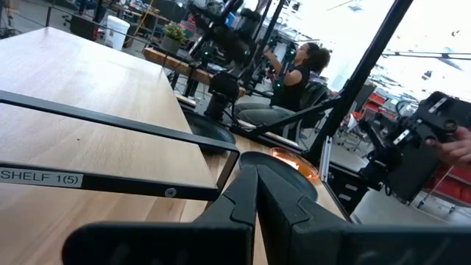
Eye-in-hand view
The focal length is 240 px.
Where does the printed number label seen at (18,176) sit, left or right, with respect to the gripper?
left
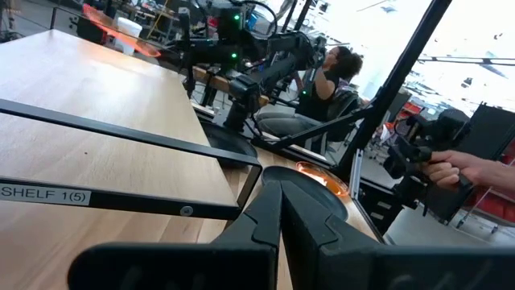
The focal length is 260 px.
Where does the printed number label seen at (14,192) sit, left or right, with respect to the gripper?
left
